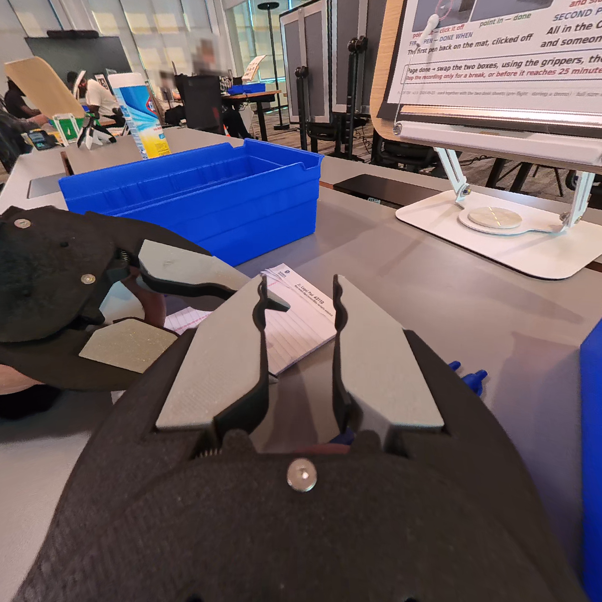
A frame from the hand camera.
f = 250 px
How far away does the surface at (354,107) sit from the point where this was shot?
Roughly 0.751 meters.

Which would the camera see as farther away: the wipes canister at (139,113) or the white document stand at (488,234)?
The wipes canister.

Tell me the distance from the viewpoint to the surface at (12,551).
Roughly 0.136 meters.

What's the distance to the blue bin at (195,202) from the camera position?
Roughly 0.249 meters.

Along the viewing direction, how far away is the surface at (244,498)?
Roughly 0.046 meters.

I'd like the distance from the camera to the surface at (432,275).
Roughly 0.283 meters.

